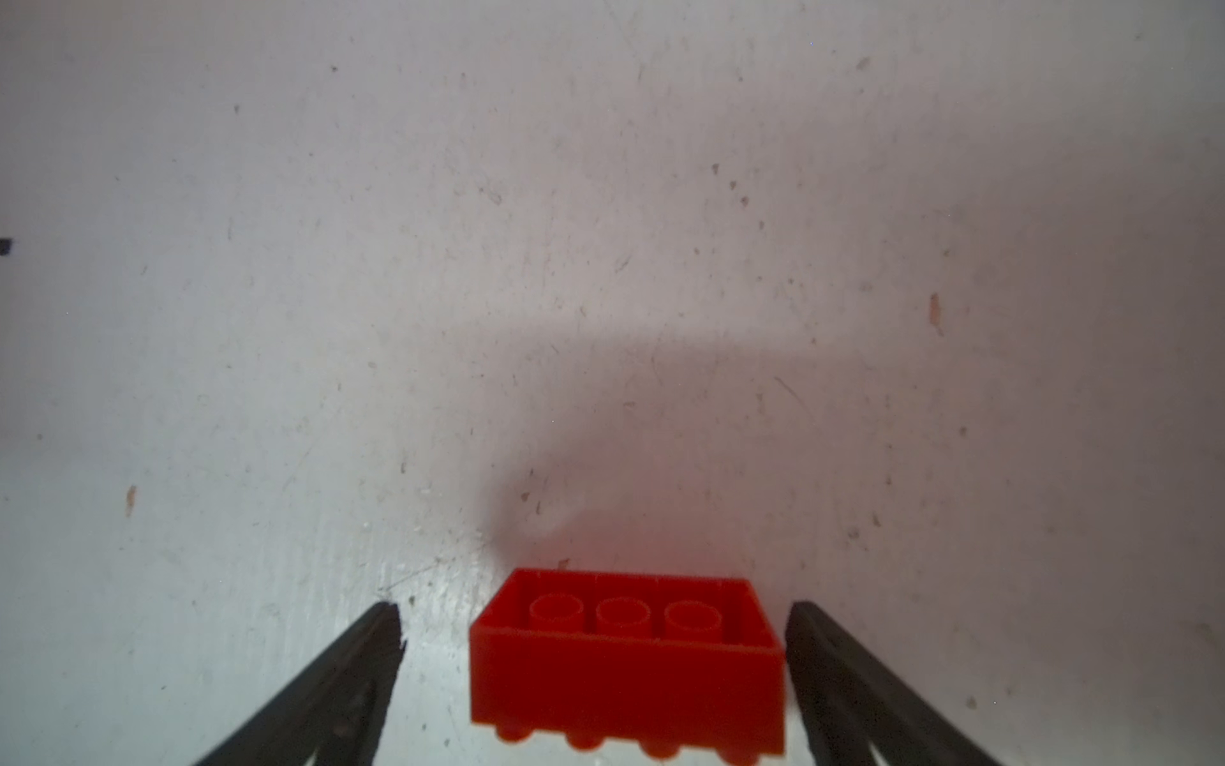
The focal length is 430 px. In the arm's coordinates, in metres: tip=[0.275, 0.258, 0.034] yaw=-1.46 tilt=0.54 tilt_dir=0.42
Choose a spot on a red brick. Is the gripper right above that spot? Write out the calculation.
Red brick: pixel (626, 662)
Going straight down, the gripper lands at: (583, 626)
Gap right in the image ≈ 0.011 m
Gap up in the image ≈ -0.003 m
Image right, in the arm's axes = (cos(yaw), sin(yaw)) = (cos(-1.46), sin(-1.46)) = (0.111, -0.994)
Image up, in the arm's axes = (-sin(yaw), cos(yaw)) = (0.994, 0.111)
Move = gap right × image right + gap up × image up = 0.011 × (0.111, -0.994) + (-0.003) × (0.994, 0.111) = (-0.002, -0.011) m
Target = tip + move = (0.275, 0.258) + (-0.002, -0.011) = (0.273, 0.247) m
Length of the move = √((-0.002)² + (-0.011)²) = 0.011 m
Lined up (within 0.02 m)? 0.011 < 0.02, so yes
